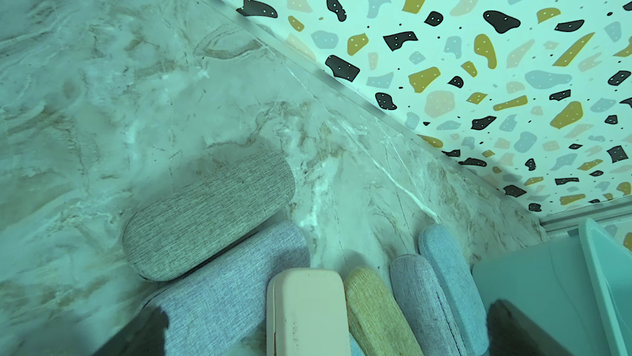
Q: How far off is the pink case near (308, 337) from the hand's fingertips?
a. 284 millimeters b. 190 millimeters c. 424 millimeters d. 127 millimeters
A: b
